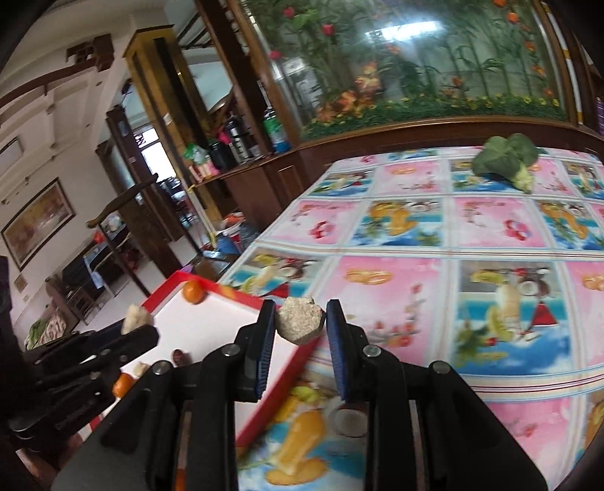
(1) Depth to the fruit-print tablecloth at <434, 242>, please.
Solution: approx. 24.0 cm
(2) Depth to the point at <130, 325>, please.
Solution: approx. 13.7 cm
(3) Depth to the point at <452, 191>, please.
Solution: approx. 31.0 cm
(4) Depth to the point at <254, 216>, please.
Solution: approx. 172.8 cm
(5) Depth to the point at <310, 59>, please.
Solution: approx. 99.8 cm
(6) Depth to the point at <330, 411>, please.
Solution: approx. 14.0 cm
